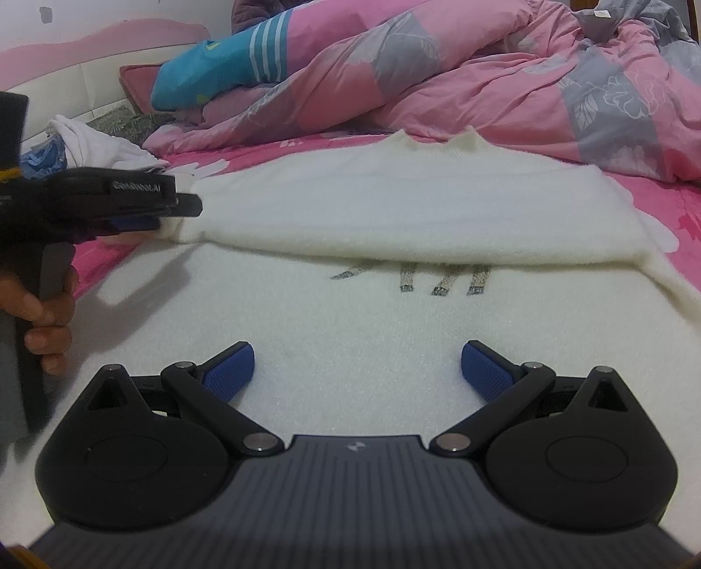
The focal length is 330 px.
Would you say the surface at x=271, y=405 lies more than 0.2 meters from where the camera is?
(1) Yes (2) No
(2)
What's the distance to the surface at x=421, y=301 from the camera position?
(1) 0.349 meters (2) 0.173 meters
(2)
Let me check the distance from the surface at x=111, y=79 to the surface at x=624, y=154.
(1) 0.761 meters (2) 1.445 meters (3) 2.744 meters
(2)
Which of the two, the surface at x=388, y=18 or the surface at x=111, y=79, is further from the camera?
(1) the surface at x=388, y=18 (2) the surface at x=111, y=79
(2)
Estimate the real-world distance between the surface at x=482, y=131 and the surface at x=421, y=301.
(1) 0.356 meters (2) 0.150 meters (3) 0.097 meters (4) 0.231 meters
(1)
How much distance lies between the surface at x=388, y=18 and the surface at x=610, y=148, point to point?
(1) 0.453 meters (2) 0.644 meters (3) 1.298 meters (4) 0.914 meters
(1)
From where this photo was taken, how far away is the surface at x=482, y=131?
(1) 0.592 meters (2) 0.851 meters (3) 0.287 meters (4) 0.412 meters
(4)
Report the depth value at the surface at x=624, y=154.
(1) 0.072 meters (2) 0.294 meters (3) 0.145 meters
(2)
